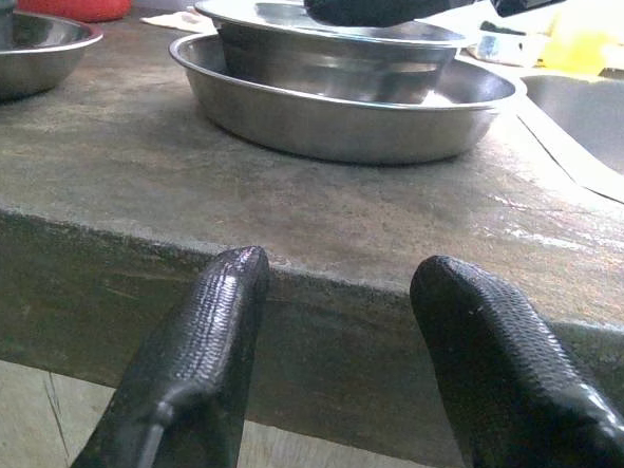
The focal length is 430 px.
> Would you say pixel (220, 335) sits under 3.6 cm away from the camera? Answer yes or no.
no
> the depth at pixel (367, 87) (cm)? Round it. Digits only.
19
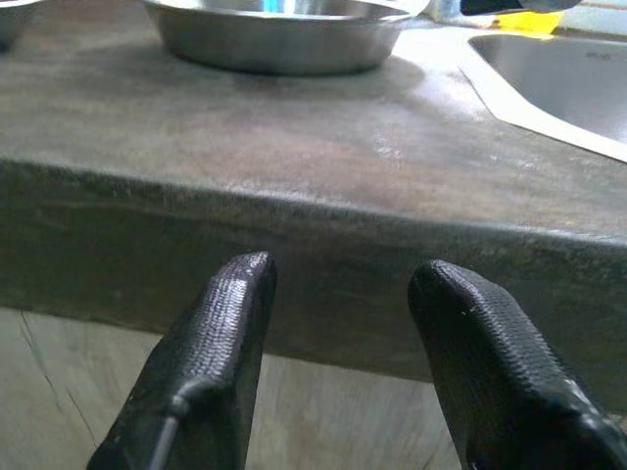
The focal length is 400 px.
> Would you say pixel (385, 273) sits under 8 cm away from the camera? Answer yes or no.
no
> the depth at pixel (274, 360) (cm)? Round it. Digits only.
20
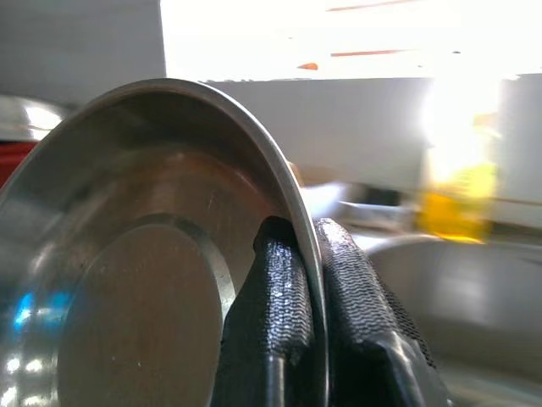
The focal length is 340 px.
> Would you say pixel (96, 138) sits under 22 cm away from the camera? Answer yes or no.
yes
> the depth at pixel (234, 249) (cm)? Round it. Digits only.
13
